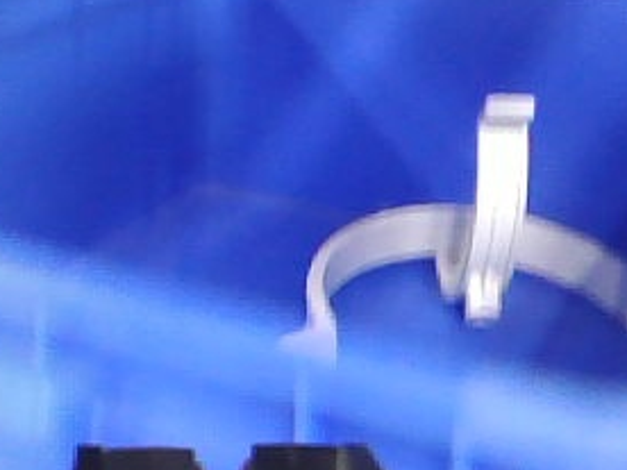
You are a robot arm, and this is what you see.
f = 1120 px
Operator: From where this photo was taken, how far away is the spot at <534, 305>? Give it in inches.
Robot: Approximately 21.8 in.
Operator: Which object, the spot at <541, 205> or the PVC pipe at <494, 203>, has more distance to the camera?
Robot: The spot at <541, 205>.
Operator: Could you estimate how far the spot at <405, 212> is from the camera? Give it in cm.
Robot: Approximately 56.9 cm.
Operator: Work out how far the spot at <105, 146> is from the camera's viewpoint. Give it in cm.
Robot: Approximately 56.5 cm.
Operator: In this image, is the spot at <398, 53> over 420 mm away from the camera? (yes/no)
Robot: Yes.
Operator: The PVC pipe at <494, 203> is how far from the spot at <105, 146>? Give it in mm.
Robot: Approximately 197 mm.
